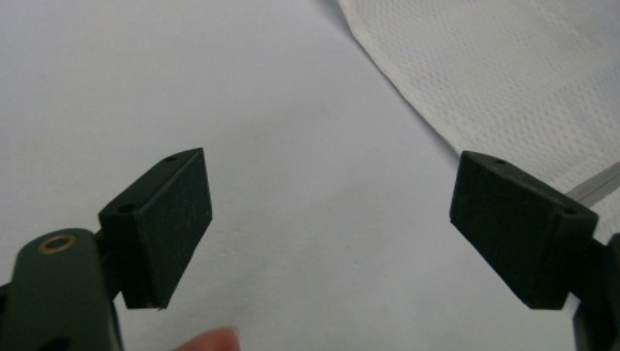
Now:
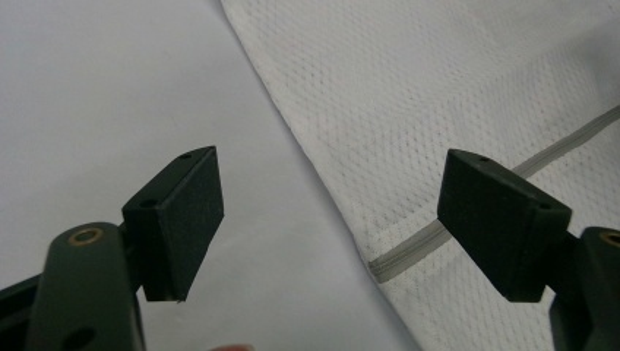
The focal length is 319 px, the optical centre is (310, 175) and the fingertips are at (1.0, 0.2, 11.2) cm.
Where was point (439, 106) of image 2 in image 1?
[551, 94]
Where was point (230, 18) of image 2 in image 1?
[355, 35]
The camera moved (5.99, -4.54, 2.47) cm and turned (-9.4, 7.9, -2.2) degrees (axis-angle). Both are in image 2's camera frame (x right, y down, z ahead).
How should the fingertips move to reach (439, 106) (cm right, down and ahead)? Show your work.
In image 1: (551, 94)
Lens distortion: small
Without the rotation = (551, 94) rotated by (9.4, -7.9, 2.2) degrees = (502, 54)
Shift in x = 502 − 439 = 63 px
Pixels from centre = 502 − 310 = 192 px
Depth = (focal length × move right − pixels from centre × move ahead) ÷ shift = (319 × 5.99 − 192 × 2.47) ÷ 63 = (1910.81 − 474.24) ÷ 63 = 1436.57 ÷ 63 = 22.8 cm
Right of the camera ≈ 9.4 cm
Down from the camera ≈ -5.1 cm
Offset = (right, down, depth) − fingertips = (9.4, -5.1, 22.8) − (1.0, 0.2, 11.2) = (8.4, -5.3, 11.6) cm
Between the fingers? no
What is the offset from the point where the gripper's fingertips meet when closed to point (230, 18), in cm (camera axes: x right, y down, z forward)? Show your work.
In image 1: (355, 35)
Lens distortion: small
Without the rotation = (355, 35) rotated by (9.4, -7.9, 2.2) degrees = (320, -30)
Shift in x = 320 − 230 = 90 px
Pixels from centre = 320 − 310 = 10 px
Depth = (focal length × move right − pixels from centre × move ahead) ÷ shift = (319 × 5.99 − 10 × 2.47) ÷ 90 = (1910.81 − 24.7) ÷ 90 = 1886.11 ÷ 90 = 21.0 cm
Right of the camera ≈ -5.3 cm
Down from the camera ≈ -10.5 cm
Offset = (right, down, depth) − fingertips = (-5.3, -10.5, 21.0) − (1.0, 0.2, 11.2) = (-6.3, -10.7, 9.8) cm
Between the fingers? no
